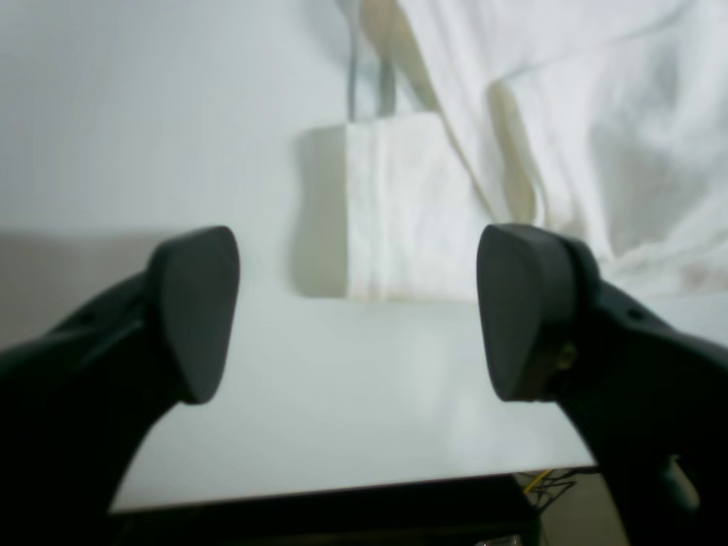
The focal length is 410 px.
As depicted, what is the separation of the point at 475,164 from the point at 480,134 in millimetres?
14

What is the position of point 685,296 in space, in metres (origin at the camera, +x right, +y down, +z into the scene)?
(0.155, 0.011, 0.195)

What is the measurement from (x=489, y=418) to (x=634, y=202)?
12.4 cm

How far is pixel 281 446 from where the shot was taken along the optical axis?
0.685 ft

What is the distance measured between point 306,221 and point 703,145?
0.607 feet

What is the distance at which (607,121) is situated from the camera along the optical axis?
18.5 centimetres

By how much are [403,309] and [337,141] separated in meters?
0.09

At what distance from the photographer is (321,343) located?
20.2cm

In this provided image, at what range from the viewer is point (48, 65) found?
0.18m

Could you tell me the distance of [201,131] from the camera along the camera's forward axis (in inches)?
7.48

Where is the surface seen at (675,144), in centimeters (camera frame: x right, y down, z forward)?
(14.2, -5.8, 18.5)

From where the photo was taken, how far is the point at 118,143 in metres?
0.19

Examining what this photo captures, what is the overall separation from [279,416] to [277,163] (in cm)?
12.4

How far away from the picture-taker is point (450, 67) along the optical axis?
18.5 cm

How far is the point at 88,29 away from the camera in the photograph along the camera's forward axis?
0.596ft

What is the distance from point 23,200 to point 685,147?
302 millimetres

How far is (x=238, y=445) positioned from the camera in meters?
0.21

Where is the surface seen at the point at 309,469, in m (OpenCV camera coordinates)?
(-0.028, 0.101, 0.210)
